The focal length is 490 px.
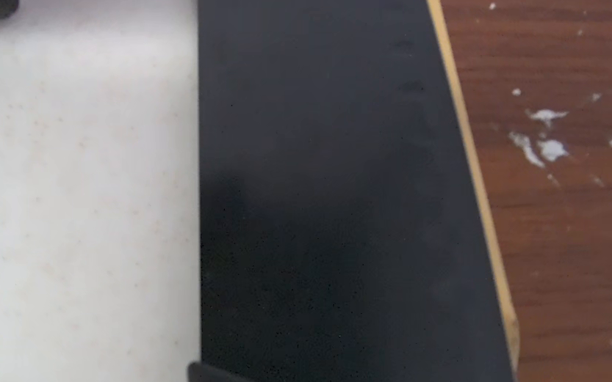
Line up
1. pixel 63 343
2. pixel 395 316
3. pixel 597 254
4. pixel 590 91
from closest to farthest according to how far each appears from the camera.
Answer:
pixel 63 343 → pixel 395 316 → pixel 597 254 → pixel 590 91

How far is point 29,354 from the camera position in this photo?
0.096 meters

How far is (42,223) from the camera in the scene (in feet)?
0.362

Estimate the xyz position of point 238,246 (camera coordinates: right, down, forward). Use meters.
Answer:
(-0.017, 0.013, 0.119)

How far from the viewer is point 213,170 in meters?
0.127

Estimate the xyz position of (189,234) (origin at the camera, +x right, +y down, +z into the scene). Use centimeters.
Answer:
(-2.9, 1.0, 11.9)

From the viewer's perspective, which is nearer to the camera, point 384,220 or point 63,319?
point 63,319

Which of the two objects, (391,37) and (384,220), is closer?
(384,220)

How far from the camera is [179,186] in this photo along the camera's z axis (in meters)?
0.124

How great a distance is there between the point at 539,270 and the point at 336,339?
0.057 meters

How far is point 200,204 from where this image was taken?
122 millimetres

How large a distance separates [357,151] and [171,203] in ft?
0.165

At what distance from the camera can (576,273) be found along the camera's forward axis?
0.465 ft

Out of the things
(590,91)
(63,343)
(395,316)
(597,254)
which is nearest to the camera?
(63,343)

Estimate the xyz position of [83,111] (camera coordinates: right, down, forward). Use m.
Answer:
(-0.060, -0.020, 0.126)

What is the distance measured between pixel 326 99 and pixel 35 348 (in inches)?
3.80

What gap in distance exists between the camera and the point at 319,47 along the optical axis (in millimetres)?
152

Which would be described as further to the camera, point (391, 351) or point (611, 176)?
point (611, 176)

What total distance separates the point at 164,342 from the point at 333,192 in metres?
0.055

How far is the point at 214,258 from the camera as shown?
116 millimetres

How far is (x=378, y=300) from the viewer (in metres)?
0.121

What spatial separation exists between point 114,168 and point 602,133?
0.438 feet

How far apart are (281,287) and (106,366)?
0.044 metres
